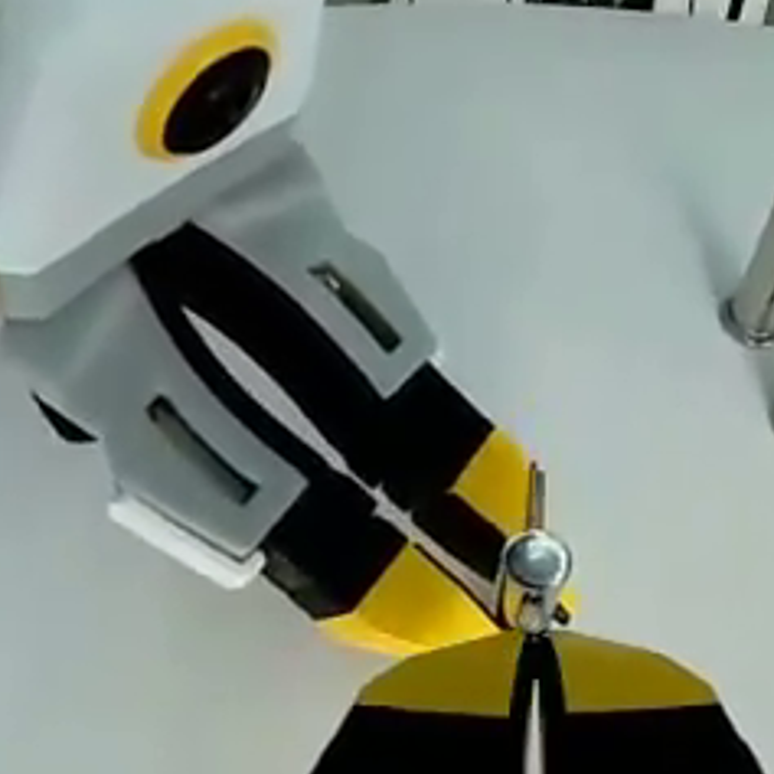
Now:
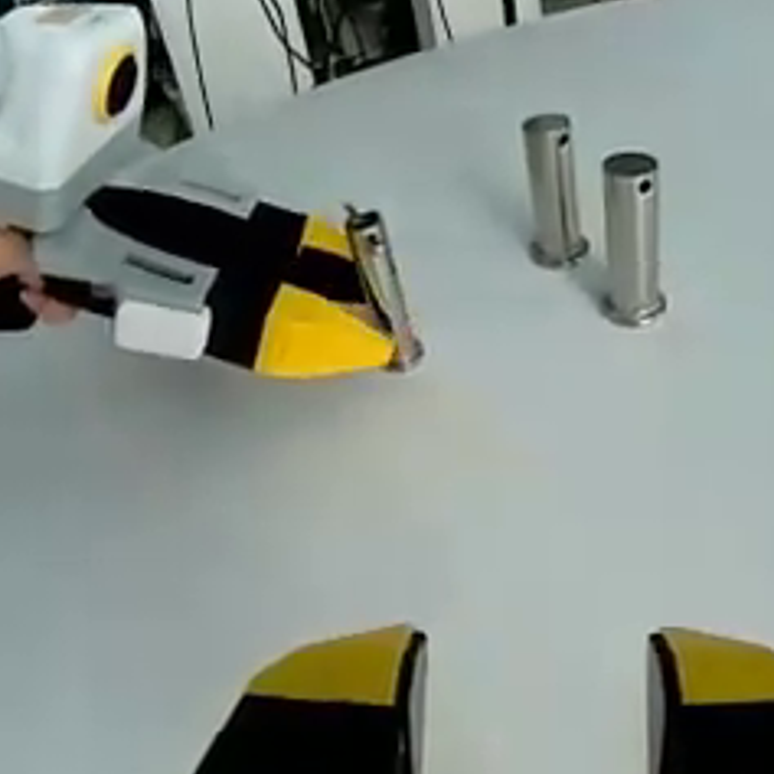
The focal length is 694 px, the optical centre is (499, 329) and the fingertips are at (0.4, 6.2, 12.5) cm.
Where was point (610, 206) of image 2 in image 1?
out of view
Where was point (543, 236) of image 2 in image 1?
[741, 300]
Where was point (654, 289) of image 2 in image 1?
out of view
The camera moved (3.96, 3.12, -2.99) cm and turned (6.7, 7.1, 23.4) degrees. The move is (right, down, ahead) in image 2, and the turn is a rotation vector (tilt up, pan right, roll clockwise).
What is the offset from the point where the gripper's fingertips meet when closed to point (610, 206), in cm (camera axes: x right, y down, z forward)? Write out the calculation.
Same point in image 1: out of view, so can't triangulate
Depth ≈ 24.1 cm
Right of the camera = (x − centre x) × depth / focal length = (610 − 499) × 24.1 / 694 = 3.9 cm
Down from the camera = (y − centre y) × depth / focal length = (206 − 329) × 24.1 / 694 = -4.3 cm
From the fingertips = (right, down, depth) − fingertips = (3.9, -4.3, 24.1) − (0.4, 6.2, 12.5) = (3.5, -10.5, 11.6) cm
Between the fingers? no
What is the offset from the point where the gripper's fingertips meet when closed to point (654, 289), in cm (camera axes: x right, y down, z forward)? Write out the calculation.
Same point in image 1: out of view, so can't triangulate
Depth ≈ 25.9 cm
Right of the camera ≈ 5.9 cm
Down from the camera ≈ -1.6 cm
From the fingertips = (right, down, depth) − fingertips = (5.9, -1.6, 25.9) − (0.4, 6.2, 12.5) = (5.5, -7.8, 13.4) cm
Between the fingers? no
